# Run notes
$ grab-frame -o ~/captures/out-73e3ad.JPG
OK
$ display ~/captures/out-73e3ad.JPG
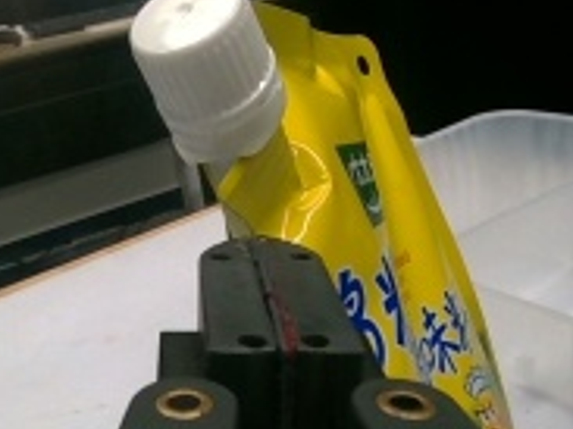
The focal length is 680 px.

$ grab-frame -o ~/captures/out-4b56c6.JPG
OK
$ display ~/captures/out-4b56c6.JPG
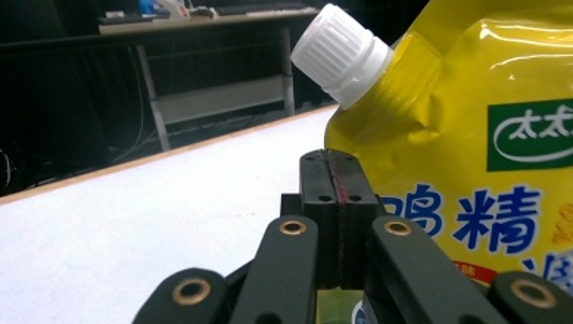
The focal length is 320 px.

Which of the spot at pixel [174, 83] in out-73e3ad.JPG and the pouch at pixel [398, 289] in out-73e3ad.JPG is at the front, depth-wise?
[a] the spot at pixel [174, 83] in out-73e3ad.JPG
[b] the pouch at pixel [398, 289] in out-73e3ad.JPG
[a] the spot at pixel [174, 83] in out-73e3ad.JPG
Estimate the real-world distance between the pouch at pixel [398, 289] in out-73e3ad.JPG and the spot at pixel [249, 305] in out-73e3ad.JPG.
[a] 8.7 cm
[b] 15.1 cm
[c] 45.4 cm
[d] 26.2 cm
[a] 8.7 cm
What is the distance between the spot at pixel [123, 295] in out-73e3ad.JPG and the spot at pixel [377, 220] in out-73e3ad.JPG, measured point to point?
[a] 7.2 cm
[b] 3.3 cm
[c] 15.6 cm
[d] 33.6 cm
[d] 33.6 cm
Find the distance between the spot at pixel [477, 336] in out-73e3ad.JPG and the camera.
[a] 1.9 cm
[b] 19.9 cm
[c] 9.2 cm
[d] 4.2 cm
[b] 19.9 cm
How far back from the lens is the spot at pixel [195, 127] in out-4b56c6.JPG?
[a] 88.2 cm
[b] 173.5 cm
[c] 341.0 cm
[b] 173.5 cm
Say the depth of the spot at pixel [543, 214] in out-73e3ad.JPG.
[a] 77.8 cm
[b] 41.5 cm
[b] 41.5 cm
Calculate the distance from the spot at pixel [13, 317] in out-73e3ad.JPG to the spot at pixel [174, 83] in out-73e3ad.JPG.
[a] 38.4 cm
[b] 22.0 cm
[a] 38.4 cm
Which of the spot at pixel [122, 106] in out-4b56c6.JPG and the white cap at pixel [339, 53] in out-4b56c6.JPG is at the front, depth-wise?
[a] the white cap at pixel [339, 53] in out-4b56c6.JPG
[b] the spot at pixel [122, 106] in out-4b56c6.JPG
[a] the white cap at pixel [339, 53] in out-4b56c6.JPG
